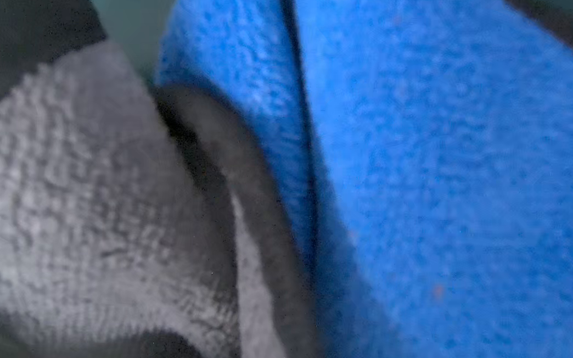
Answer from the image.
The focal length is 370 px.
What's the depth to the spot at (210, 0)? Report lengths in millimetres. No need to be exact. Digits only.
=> 74
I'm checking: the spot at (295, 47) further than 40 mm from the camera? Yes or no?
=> Yes.
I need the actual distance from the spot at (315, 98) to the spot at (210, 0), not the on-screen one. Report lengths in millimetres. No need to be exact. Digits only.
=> 27
